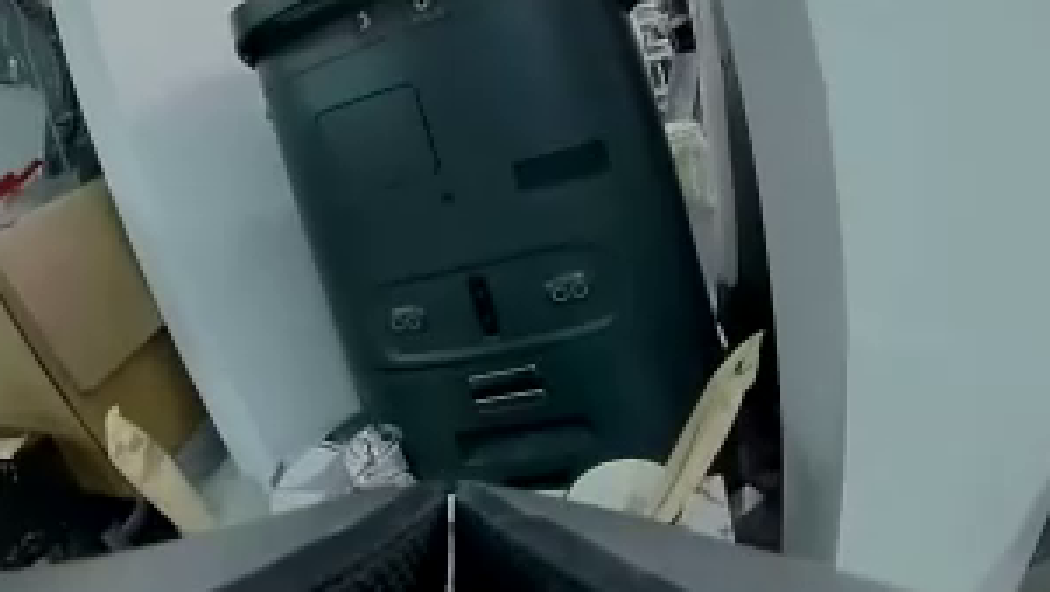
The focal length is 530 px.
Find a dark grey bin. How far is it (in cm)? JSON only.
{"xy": [467, 176], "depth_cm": 65.8}
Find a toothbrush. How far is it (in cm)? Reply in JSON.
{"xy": [719, 415], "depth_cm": 23.6}
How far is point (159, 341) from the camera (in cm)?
77.9
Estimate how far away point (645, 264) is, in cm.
65.6
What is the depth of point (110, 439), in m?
0.338
